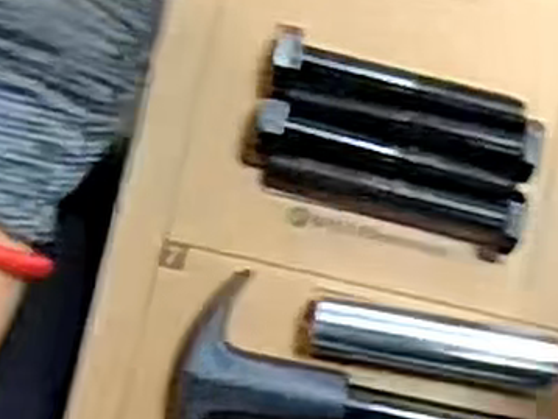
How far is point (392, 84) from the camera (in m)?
0.312
